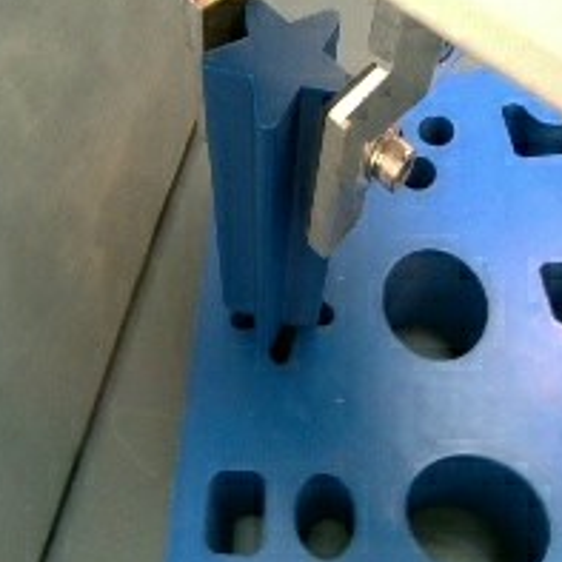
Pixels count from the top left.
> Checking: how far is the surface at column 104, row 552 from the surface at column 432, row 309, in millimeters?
187 millimeters.
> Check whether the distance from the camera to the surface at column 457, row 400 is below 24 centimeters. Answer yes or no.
Yes.
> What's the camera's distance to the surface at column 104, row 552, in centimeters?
21.7 centimeters.
